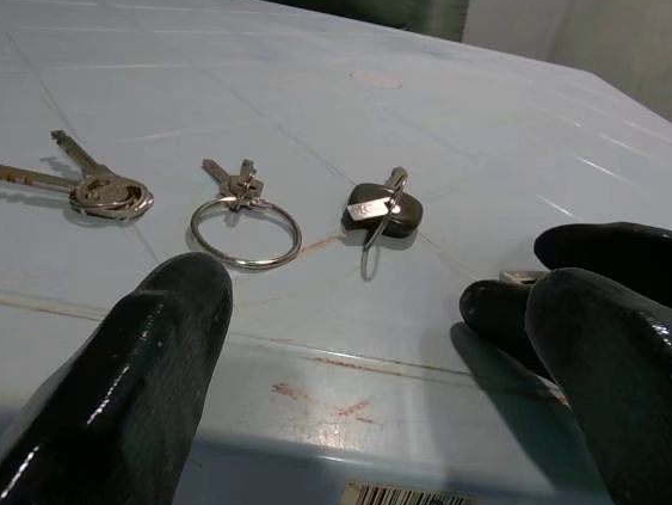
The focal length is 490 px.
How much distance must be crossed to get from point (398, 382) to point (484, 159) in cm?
22.5

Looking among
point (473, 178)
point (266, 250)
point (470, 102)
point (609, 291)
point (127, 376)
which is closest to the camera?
point (127, 376)

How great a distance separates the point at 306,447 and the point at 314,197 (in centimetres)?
13.1

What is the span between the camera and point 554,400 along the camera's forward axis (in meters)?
0.15

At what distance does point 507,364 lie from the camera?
0.16 m

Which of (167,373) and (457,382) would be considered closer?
(167,373)

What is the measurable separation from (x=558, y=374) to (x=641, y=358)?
2.4 centimetres

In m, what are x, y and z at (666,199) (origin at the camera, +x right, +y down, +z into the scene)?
(0.235, -0.037, 0.333)

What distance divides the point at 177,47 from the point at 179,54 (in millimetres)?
23

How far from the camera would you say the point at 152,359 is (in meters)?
0.07

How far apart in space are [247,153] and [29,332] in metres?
0.15

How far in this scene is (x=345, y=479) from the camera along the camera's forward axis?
0.390 feet

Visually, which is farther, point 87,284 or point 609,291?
point 87,284

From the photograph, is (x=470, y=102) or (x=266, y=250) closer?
(x=266, y=250)

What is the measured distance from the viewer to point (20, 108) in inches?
9.69

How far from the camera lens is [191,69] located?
0.36 meters

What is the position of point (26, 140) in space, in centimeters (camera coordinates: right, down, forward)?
(-13.9, -5.0, 21.8)

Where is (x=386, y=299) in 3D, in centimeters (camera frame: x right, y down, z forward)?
(1.8, 1.7, 17.4)

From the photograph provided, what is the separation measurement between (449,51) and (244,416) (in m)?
0.67

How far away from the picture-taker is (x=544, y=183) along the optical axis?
0.31 meters

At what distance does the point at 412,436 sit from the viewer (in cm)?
12.7

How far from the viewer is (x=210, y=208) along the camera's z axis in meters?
0.20

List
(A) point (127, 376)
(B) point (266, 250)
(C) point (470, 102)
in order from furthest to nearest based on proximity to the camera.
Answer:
1. (C) point (470, 102)
2. (B) point (266, 250)
3. (A) point (127, 376)
